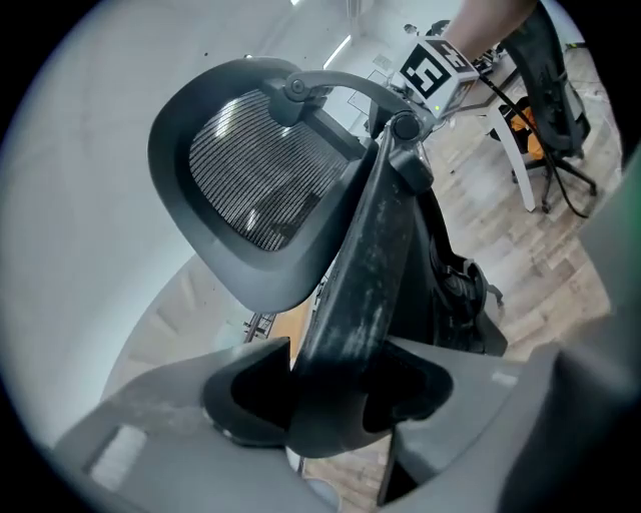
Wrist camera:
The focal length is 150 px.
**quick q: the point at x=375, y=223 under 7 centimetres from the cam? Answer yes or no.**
no

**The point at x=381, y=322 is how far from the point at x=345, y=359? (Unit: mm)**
roughly 33 millimetres

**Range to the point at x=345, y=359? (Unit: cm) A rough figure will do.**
Estimated at 8 centimetres.

